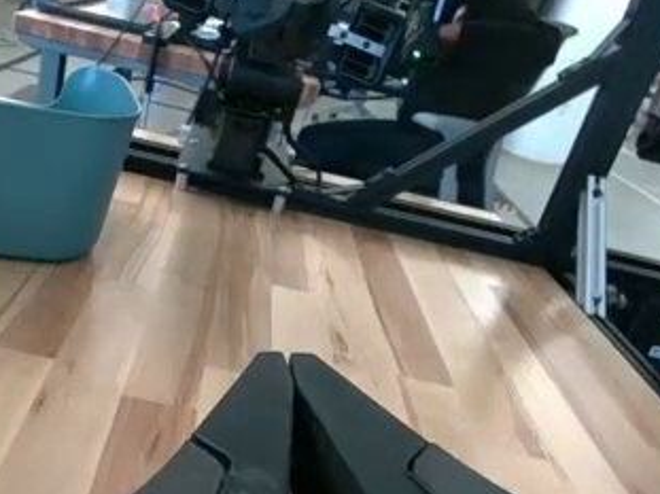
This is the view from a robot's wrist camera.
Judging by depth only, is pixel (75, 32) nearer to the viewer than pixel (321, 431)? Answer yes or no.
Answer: No.
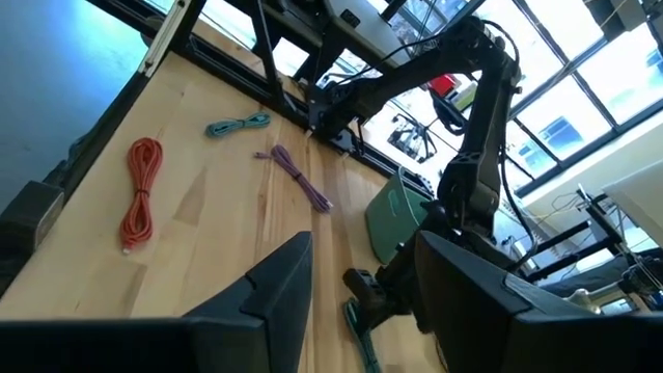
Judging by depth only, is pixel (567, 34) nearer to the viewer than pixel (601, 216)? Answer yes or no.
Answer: No.
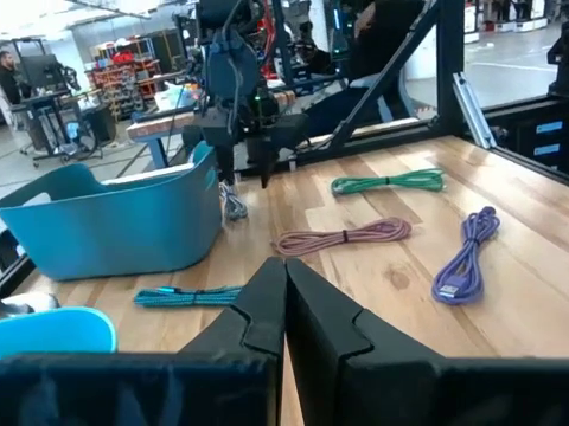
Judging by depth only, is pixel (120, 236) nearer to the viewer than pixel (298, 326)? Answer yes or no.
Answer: No.
